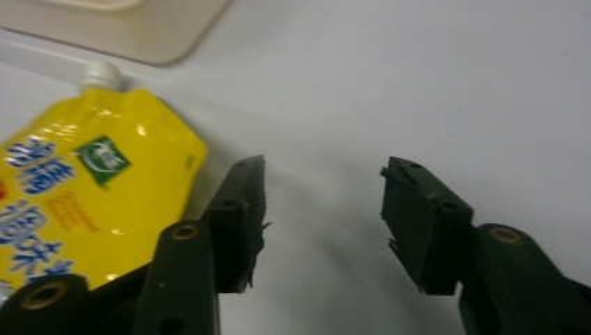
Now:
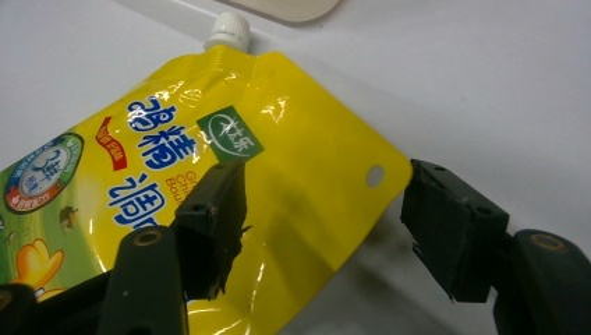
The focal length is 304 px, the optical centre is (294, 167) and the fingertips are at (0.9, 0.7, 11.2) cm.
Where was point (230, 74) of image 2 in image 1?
[103, 111]
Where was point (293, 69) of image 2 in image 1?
[153, 99]
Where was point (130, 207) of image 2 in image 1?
[10, 229]
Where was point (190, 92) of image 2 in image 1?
[67, 129]
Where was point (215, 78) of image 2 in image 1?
[90, 115]
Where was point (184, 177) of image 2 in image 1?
[65, 198]
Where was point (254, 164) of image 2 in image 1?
[124, 176]
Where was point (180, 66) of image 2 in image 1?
[58, 109]
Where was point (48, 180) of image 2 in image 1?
out of view
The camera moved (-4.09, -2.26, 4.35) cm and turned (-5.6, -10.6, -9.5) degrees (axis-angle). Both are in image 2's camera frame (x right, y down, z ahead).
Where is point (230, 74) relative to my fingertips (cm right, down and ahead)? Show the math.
Same point in image 1: (103, 111)
Lens distortion: small
With the camera's turn undone = (103, 111) rotated by (5.6, 10.6, 9.5) degrees = (183, 61)
Parallax in x = 183 − 230 = -47 px
Pixels from centre = 183 − 294 = -111 px
Depth = (focal length × move right − pixels from centre × move ahead) / parallax = (304 × (-4.09) − (-111) × 4.35) / (-47) = (-1243.36 − (-482.85)) / (-47) = -760.51 / (-47) = 16.2 cm
Right of the camera = (x − centre x) × depth / focal length = (230 − 294) × 16.2 / 304 = -3.4 cm
Down from the camera = (y − centre y) × depth / focal length = (74 − 167) × 16.2 / 304 = -5.0 cm
From the fingertips = (right, down, depth) − fingertips = (-3.4, -5.0, 16.2) − (0.9, 0.7, 11.2) = (-4.3, -5.7, 5.0) cm
Would the fingertips close on that exact spot? no
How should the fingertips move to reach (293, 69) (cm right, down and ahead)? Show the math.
Same point in image 1: (153, 99)
Lens distortion: small
With the camera's turn undone = (153, 99) rotated by (5.6, 10.6, 9.5) degrees = (228, 55)
Parallax in x = 228 − 293 = -65 px
Pixels from centre = 228 − 294 = -66 px
Depth = (focal length × move right − pixels from centre × move ahead) / parallax = (304 × (-4.09) − (-66) × 4.35) / (-65) = (-1243.36 − (-287.1)) / (-65) = -956.26 / (-65) = 14.7 cm
Right of the camera = (x − centre x) × depth / focal length = (293 − 294) × 14.7 / 304 = 0.0 cm
Down from the camera = (y − centre y) × depth / focal length = (69 − 167) × 14.7 / 304 = -4.7 cm
From the fingertips = (right, down, depth) − fingertips = (0.0, -4.7, 14.7) − (0.9, 0.7, 11.2) = (-0.9, -5.4, 3.5) cm
Would the fingertips close on that exact spot? no
